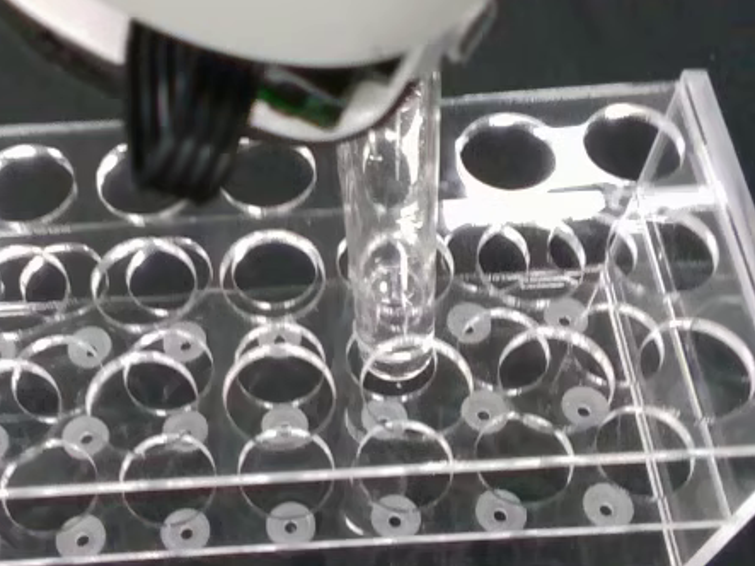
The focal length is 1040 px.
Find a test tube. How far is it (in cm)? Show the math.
Position in the image: (387, 164)
Opposite edges: (346, 227), (435, 227)
Apparent size = 435 - 346 = 89 px
Actual size: about 1.6 cm
Depth = focal length * actual size / apparent size = 1040 * 1.6 / 89 = 18.7 cm
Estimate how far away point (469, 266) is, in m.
0.21
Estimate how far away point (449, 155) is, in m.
0.20
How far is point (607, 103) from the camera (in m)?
0.21
